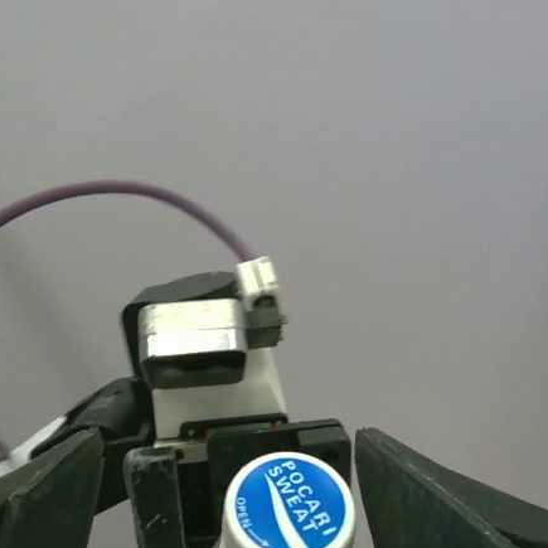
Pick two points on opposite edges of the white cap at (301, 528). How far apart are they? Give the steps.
Real size ≈ 2.9 cm
Edge pixels: (222, 528), (354, 528)
Size in pixels = 354 − 222 = 132 px
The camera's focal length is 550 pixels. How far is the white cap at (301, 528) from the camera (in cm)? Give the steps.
Distance = focal length × real size ÷ size in pixels = 550 × 2.9 ÷ 132 = 12.1 cm
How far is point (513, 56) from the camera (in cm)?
55.2
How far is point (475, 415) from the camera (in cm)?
66.4
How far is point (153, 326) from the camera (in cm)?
22.3
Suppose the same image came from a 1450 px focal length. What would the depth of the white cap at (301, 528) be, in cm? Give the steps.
Distance = focal length × real size ÷ size in pixels = 1450 × 2.9 ÷ 132 = 31.9 cm
